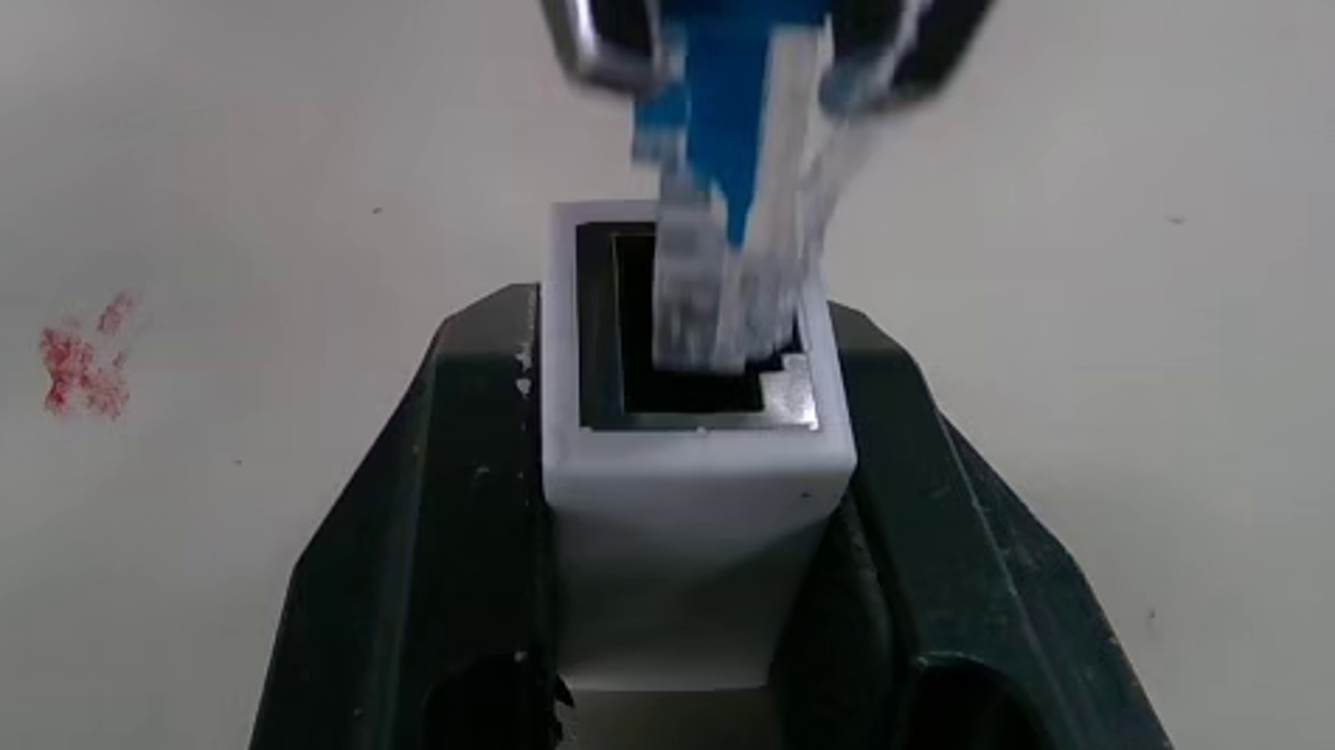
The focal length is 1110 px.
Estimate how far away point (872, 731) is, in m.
0.062
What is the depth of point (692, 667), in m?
0.080
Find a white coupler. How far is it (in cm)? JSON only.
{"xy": [701, 492], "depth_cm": 6.6}
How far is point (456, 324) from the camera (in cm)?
8.0
